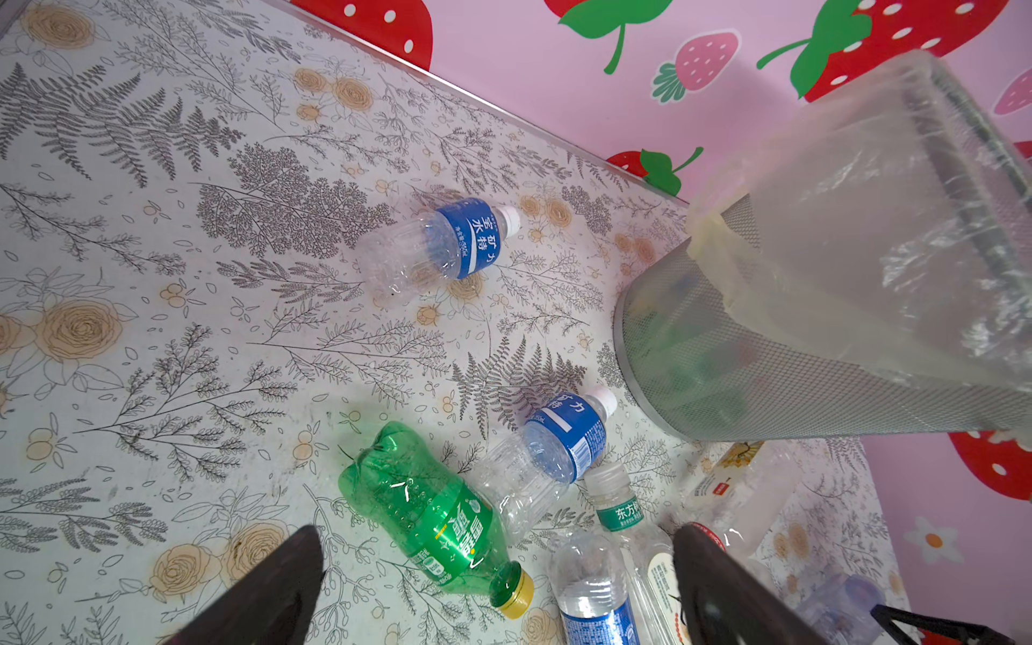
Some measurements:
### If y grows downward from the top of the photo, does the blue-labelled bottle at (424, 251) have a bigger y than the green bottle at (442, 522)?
no

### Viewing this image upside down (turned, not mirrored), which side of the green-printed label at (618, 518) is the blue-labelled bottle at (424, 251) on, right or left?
right

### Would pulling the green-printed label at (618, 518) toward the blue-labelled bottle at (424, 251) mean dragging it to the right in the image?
no

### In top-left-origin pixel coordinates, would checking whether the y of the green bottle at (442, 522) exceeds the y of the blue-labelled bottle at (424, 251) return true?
yes

